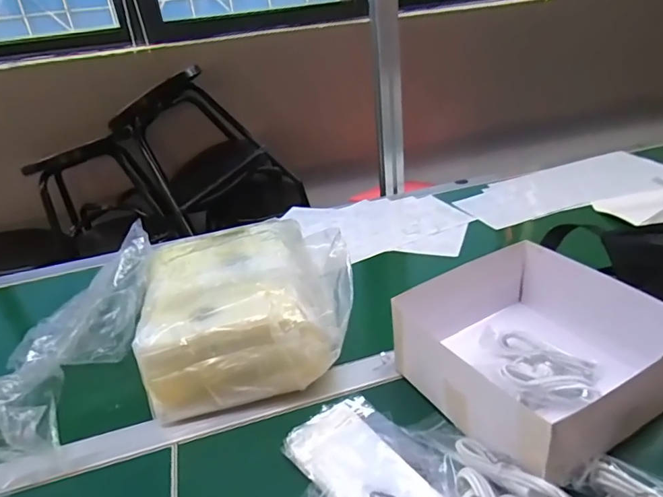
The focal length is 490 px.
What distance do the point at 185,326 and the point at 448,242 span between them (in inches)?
18.03

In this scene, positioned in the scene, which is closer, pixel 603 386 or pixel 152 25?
pixel 603 386

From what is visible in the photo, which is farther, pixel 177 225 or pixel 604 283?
pixel 177 225

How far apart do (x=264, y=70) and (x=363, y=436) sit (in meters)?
1.596

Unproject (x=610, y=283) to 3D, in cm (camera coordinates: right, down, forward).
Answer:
(28.9, 3.7, 49.6)

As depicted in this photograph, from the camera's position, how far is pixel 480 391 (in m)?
0.410

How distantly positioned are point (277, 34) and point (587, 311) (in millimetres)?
1513

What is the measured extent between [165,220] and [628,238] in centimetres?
119.0

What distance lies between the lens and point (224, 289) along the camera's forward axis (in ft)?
1.733

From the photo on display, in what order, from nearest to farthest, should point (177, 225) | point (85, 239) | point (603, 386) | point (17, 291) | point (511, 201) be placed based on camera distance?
point (603, 386) < point (511, 201) < point (177, 225) < point (85, 239) < point (17, 291)

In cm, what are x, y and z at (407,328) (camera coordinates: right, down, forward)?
(7.6, 8.1, 48.4)

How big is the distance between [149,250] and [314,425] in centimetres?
31.9

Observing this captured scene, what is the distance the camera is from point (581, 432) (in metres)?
0.400

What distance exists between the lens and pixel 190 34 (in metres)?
1.637

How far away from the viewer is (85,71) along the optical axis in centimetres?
218.1

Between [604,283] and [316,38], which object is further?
[316,38]

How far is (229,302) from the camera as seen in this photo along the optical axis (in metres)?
0.519

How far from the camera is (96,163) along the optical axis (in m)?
1.723

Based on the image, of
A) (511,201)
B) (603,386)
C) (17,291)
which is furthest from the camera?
(17,291)

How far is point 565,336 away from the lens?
0.580m

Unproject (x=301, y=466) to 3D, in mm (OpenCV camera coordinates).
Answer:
(-27, 198, 441)

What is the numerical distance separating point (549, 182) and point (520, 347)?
0.460 meters

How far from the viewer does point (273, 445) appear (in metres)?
0.464
